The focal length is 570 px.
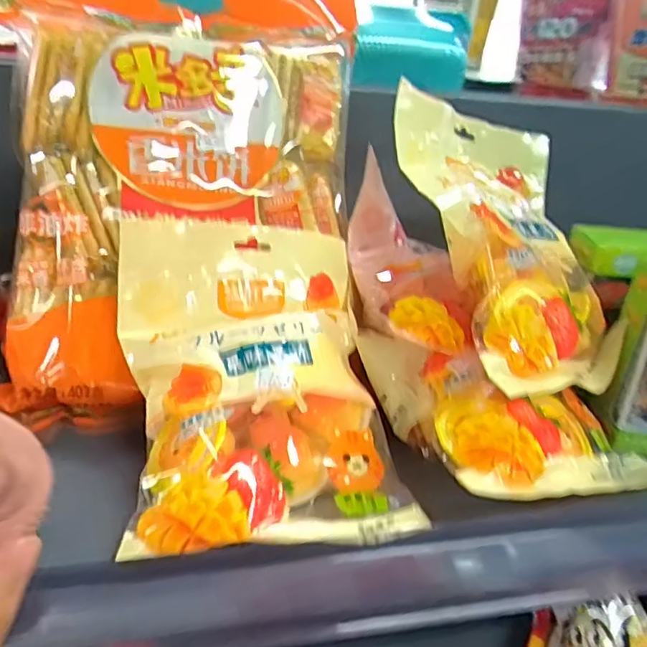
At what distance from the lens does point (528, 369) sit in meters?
0.330

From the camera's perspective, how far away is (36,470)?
0.268 meters

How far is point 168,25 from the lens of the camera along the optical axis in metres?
0.428

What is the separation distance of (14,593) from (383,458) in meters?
0.198

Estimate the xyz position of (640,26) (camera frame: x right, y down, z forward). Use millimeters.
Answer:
(363, -339, 653)

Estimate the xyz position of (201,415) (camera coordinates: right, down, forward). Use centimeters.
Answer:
(-6.4, 4.9, 30.1)

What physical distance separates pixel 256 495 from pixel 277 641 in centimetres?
19.7

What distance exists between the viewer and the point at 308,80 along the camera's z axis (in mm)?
422

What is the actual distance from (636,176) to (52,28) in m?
1.210

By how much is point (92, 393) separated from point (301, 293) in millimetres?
145

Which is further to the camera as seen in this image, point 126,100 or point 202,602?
point 202,602

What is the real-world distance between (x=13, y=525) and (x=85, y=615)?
0.186 m

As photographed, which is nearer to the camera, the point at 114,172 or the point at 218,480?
the point at 218,480

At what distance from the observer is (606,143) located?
1.259 metres

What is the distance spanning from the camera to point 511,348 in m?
0.326

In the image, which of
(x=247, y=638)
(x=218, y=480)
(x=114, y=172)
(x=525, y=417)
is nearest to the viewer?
(x=218, y=480)

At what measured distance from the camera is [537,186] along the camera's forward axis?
18.32 inches

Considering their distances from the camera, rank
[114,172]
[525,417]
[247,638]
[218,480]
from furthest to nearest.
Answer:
1. [247,638]
2. [114,172]
3. [525,417]
4. [218,480]

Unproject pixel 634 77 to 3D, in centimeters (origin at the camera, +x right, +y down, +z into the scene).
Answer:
(36.5, -28.9, 67.1)

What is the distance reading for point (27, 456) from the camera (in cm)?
27.0

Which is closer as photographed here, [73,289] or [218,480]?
[218,480]

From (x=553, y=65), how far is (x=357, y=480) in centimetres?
67.6

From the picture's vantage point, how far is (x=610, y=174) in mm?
1295
